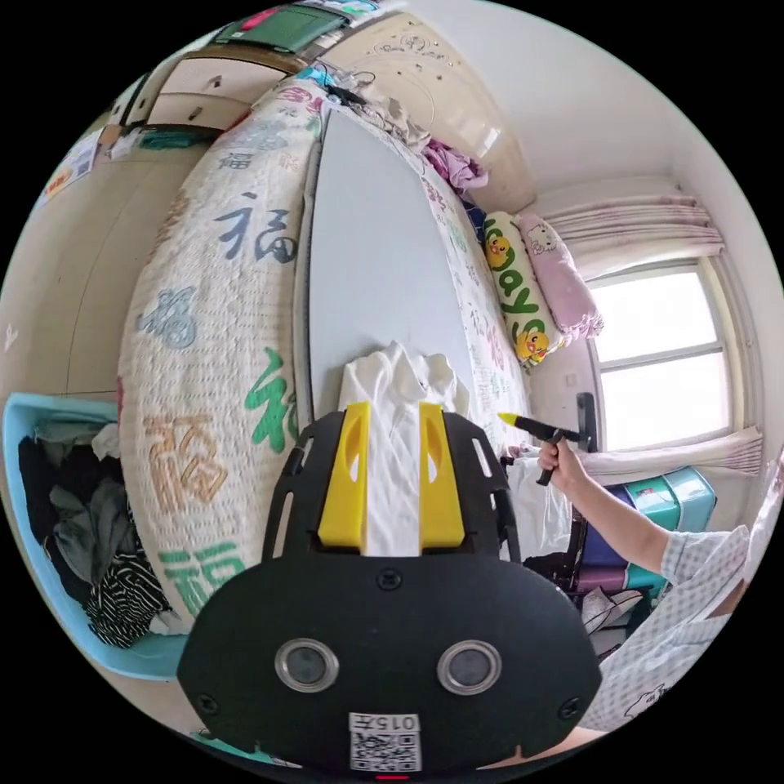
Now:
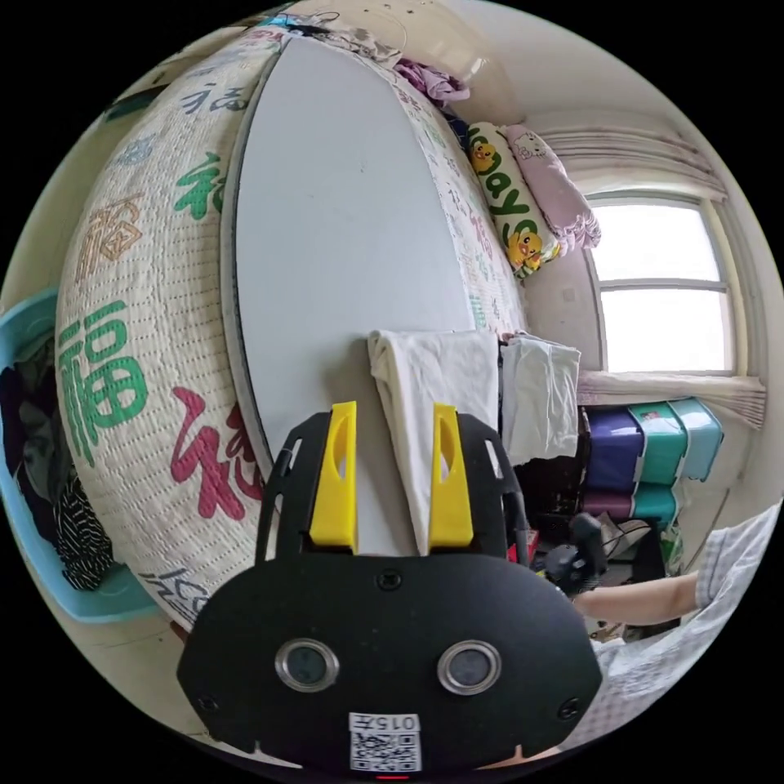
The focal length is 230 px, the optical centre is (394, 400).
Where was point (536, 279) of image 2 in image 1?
[540, 368]
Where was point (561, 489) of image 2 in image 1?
[557, 568]
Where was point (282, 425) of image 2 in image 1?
hidden
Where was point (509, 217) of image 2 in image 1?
[519, 316]
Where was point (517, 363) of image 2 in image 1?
[520, 482]
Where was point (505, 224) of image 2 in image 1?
[515, 323]
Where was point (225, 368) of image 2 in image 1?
hidden
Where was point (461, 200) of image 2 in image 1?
[480, 316]
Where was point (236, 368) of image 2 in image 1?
hidden
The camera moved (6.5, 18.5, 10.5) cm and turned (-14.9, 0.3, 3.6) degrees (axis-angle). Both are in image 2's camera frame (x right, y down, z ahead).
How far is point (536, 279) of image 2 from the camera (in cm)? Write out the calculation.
In image 1: (540, 368)
Lens distortion: too large to triangulate
Depth ≈ 158.1 cm
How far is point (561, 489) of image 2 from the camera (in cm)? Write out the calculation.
In image 1: (557, 568)
Lens distortion: too large to triangulate
Depth ≈ 127.0 cm
